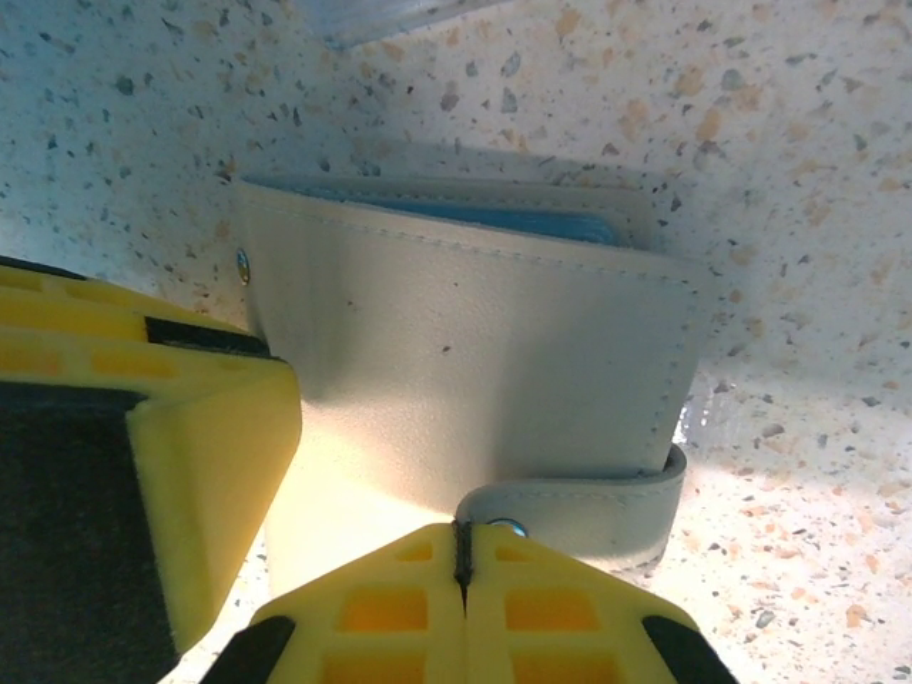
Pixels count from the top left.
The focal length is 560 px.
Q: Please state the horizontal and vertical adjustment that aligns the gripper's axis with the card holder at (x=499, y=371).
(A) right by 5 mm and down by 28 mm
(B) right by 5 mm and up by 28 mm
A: B
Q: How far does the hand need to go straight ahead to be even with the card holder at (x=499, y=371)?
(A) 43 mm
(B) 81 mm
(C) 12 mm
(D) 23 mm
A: C
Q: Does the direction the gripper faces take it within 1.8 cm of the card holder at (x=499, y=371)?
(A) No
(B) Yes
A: A
